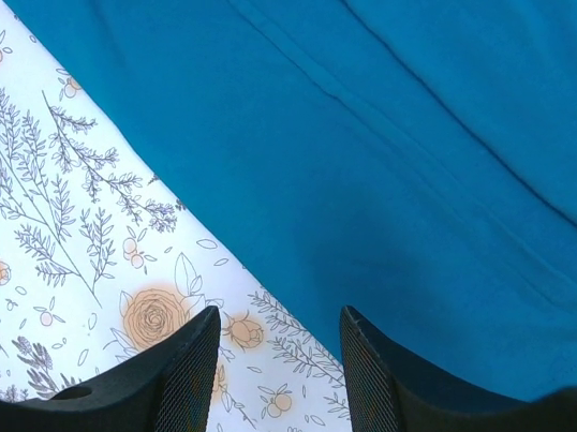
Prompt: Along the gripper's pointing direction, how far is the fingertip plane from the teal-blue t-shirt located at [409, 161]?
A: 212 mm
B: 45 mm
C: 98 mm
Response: C

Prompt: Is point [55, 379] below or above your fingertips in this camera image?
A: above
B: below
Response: B

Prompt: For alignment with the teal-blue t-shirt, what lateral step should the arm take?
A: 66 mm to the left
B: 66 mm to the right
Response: B

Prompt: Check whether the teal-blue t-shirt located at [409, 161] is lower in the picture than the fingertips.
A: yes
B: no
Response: B

